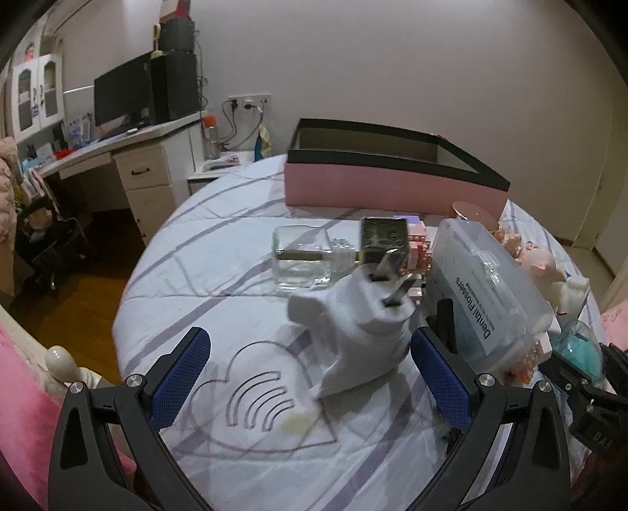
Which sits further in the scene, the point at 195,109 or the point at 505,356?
the point at 195,109

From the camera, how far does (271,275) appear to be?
0.162 m

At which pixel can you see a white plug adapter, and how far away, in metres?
[353,330], 0.085 metres

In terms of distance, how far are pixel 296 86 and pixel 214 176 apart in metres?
0.658

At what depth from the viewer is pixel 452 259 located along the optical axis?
0.364ft

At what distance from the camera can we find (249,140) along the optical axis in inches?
49.66

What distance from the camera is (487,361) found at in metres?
0.078

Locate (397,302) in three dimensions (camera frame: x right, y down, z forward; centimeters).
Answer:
(3.2, 1.6, 8.1)

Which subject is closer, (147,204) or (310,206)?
(310,206)

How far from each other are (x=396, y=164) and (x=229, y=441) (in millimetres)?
247

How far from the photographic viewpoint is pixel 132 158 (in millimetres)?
785

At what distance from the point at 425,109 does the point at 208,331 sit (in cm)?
152.2

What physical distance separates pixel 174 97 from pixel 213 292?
3.924 ft

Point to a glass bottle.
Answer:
[302, 260]

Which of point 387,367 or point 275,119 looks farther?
point 275,119

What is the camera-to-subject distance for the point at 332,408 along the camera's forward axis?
0.095m

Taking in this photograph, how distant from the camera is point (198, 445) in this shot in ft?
0.248

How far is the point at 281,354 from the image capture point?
11.8cm

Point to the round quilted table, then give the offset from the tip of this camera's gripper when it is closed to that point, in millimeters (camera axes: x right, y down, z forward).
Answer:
(236, 299), offset (-45, -10, 15)

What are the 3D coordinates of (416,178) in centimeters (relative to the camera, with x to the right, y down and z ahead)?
(11.0, -8.1, 21.7)
